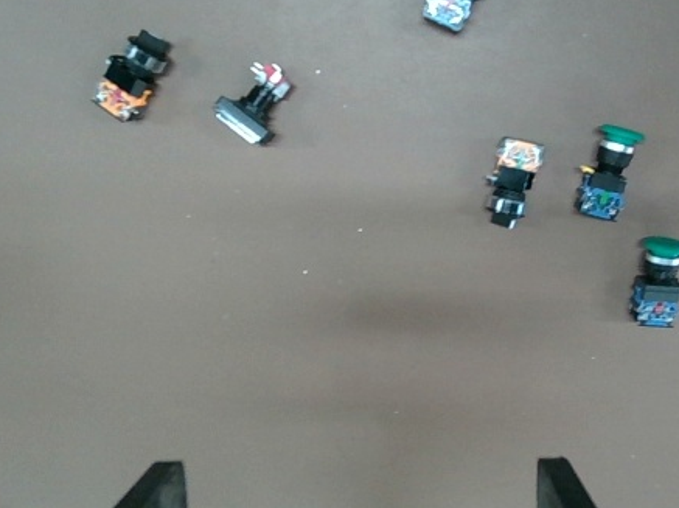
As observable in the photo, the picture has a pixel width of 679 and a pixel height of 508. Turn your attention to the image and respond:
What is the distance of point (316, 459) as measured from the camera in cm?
63.5

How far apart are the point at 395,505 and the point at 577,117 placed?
0.436 meters

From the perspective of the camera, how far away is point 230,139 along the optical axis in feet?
1.849

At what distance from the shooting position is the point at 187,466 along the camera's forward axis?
0.660 metres

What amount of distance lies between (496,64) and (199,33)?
0.858ft

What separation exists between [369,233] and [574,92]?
0.728 feet

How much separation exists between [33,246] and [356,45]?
37.1cm

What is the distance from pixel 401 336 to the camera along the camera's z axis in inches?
23.14

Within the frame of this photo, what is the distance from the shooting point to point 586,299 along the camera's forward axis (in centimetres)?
55.1

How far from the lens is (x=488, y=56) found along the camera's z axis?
0.512m

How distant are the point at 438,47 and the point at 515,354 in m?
0.297

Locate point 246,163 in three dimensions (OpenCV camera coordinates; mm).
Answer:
(-85, -83, 567)

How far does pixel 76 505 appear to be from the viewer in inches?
27.27

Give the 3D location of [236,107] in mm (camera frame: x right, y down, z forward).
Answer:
(-86, -125, 525)

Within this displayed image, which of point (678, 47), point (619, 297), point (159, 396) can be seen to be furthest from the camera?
point (159, 396)

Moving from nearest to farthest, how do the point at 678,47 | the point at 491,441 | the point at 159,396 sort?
the point at 678,47 → the point at 491,441 → the point at 159,396

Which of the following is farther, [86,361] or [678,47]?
[86,361]

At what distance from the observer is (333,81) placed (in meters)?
0.537

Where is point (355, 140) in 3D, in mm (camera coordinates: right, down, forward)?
(15, -103, 547)

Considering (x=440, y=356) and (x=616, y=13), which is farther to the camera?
(x=440, y=356)

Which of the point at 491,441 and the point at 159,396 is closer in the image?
the point at 491,441

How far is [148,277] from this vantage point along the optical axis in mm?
610

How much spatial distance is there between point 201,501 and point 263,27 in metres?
0.495
